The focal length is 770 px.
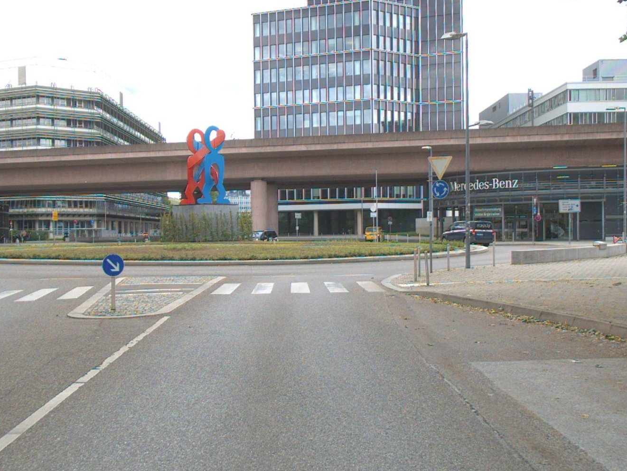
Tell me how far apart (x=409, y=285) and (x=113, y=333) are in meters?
11.2

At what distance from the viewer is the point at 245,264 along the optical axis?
3372 centimetres

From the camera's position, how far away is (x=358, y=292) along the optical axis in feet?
63.5

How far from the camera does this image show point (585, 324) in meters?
11.8

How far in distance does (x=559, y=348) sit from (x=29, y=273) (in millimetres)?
24306

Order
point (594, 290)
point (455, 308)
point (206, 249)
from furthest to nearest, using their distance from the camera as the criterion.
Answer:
point (206, 249)
point (594, 290)
point (455, 308)

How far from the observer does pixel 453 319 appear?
13.5 metres

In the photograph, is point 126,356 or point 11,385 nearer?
point 11,385

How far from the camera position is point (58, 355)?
9.38 meters

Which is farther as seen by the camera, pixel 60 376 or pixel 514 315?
pixel 514 315

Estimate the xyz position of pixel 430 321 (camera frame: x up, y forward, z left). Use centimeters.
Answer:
(-140, 1332, -201)

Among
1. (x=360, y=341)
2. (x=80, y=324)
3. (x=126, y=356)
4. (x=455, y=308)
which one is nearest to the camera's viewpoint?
(x=126, y=356)

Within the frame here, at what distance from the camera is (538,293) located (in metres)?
16.0

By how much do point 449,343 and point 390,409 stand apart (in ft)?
13.7

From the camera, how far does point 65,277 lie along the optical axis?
27.5 m

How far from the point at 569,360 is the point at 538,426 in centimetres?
320

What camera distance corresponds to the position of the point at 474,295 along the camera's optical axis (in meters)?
15.9

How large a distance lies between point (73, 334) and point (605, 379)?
7.44m

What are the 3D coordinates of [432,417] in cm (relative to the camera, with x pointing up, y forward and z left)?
(-146, 650, -100)

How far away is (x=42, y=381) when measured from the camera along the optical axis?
773 centimetres

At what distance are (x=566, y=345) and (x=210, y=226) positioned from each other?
132 ft

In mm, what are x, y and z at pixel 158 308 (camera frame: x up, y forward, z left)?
(-1345, 14829, 3023)

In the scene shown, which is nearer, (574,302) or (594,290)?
(574,302)
